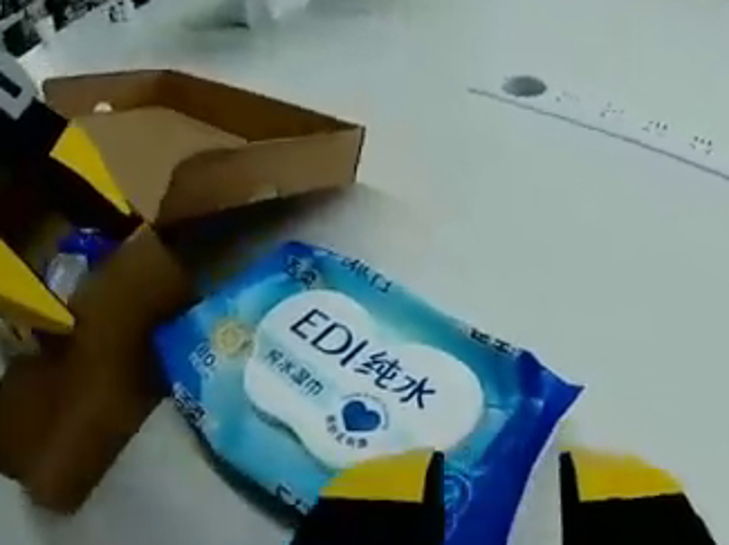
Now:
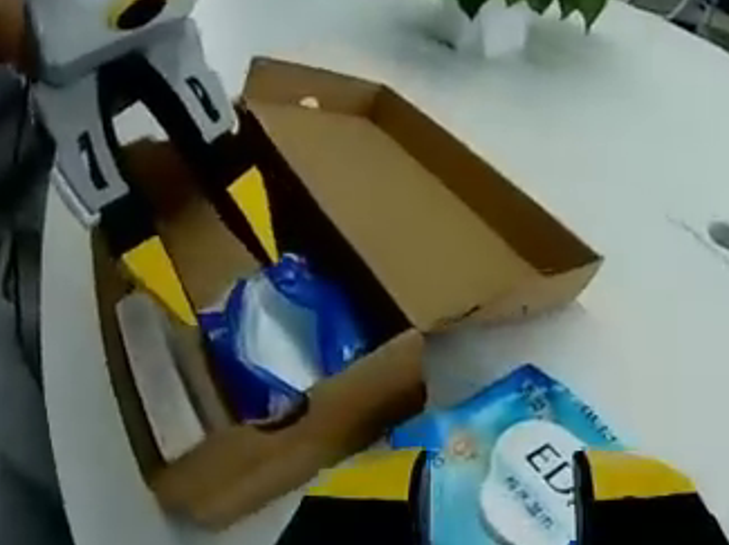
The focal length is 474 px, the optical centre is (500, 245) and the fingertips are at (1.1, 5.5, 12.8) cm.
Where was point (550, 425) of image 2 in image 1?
[322, 292]
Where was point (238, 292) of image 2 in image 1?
[49, 269]
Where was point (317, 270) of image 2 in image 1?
[106, 231]
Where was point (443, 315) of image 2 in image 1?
[159, 201]
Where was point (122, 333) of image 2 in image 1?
out of view
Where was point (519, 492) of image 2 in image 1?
[283, 363]
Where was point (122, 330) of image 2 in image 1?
out of view
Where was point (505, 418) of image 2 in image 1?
[272, 298]
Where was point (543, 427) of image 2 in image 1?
[314, 295]
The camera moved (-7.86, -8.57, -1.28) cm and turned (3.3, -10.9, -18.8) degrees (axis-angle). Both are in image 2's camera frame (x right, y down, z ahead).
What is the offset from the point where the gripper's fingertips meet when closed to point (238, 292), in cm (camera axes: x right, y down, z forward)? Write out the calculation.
In image 1: (49, 269)
Lens distortion: too large to triangulate
Depth ≈ 25.9 cm
Right of the camera ≈ -16.1 cm
Down from the camera ≈ 2.9 cm
Offset = (right, down, depth) - fingertips = (-16.1, 2.9, 25.9) - (1.1, 5.5, 12.8) = (-17.2, -2.6, 13.1) cm
Between the fingers? no
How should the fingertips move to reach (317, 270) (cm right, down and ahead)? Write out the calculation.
In image 1: (106, 231)
Lens distortion: too large to triangulate
Depth ≈ 29.1 cm
Right of the camera ≈ -11.9 cm
Down from the camera ≈ 1.6 cm
Offset = (right, down, depth) - fingertips = (-11.9, 1.6, 29.1) - (1.1, 5.5, 12.8) = (-13.0, -3.9, 16.3) cm
Between the fingers? no
